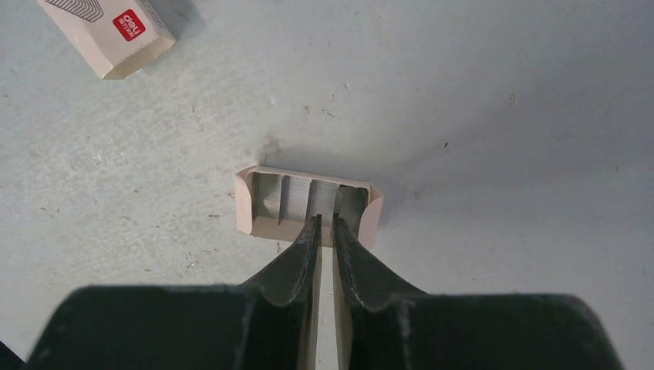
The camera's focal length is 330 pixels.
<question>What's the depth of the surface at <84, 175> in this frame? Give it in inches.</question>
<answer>Roughly 6.7 in.</answer>
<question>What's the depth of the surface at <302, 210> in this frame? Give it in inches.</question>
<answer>Roughly 6.5 in.</answer>
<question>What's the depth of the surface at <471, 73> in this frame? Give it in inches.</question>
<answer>Roughly 5.0 in.</answer>
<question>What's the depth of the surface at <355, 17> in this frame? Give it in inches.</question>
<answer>Roughly 4.9 in.</answer>
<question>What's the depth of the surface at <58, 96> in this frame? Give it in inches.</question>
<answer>Roughly 6.0 in.</answer>
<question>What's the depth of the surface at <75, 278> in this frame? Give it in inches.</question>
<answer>Roughly 8.1 in.</answer>
